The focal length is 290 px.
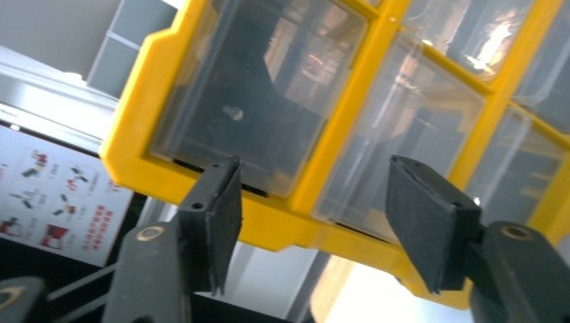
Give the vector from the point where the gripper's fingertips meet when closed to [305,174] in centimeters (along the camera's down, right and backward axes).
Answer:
(0.1, 0.2, -5.7)

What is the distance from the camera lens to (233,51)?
0.489 feet

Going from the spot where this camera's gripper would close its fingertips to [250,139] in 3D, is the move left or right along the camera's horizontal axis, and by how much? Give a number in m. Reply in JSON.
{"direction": "left", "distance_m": 0.030}

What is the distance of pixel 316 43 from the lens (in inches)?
6.41

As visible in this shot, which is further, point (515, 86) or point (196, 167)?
point (515, 86)

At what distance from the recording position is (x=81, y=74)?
78.01 inches

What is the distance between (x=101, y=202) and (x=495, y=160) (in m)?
1.45

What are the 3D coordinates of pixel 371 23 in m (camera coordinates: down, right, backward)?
(-0.077, 0.049, -0.163)

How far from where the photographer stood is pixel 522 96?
7.37 inches

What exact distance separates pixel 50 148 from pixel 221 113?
4.572 feet

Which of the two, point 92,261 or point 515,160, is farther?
point 92,261

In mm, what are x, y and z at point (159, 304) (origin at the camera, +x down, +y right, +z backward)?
(23, -20, -47)

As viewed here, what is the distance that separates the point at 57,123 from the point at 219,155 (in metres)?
1.37

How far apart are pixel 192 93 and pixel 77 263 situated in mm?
1394

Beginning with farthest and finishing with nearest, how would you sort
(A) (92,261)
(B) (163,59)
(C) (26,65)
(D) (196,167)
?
(C) (26,65), (A) (92,261), (D) (196,167), (B) (163,59)

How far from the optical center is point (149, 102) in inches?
5.30

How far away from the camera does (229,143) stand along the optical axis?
160 millimetres

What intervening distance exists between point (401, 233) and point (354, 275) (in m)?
0.36

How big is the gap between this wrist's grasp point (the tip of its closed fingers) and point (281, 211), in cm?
5.4

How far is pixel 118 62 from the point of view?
5.545 ft

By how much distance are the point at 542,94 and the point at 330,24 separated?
0.479ft

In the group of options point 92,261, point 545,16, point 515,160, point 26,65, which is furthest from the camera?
point 26,65

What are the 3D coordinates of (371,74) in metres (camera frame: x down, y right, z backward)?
(-0.049, 0.049, -0.164)

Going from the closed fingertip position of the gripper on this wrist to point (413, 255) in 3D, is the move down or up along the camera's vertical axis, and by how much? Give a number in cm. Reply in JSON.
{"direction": "down", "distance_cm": 2.2}

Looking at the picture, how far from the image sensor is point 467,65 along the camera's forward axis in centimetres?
18.4

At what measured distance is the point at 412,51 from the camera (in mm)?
164
